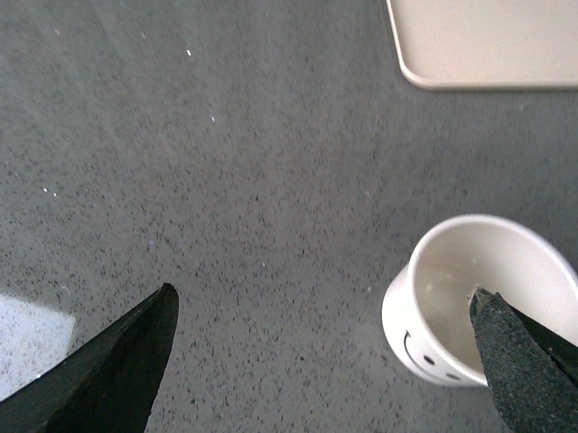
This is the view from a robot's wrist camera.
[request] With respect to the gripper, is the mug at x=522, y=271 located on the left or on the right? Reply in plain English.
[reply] With respect to the fingers, the mug at x=522, y=271 is located on the right.
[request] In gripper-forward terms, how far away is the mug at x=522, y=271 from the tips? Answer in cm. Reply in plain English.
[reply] Ignoring sideways offset, the mug at x=522, y=271 is ahead of the fingertips along the gripper's pointing direction by 9.3 cm.
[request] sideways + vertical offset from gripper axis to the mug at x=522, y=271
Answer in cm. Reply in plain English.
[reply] The in-plane displacement from the gripper axis to the mug at x=522, y=271 amounts to 13.2 cm to the right and 6.3 cm down.
